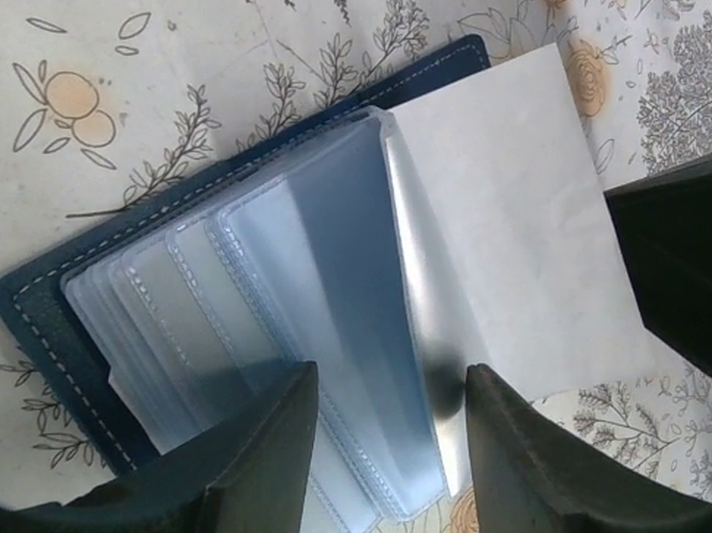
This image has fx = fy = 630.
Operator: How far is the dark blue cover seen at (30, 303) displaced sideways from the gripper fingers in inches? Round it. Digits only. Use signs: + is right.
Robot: -3
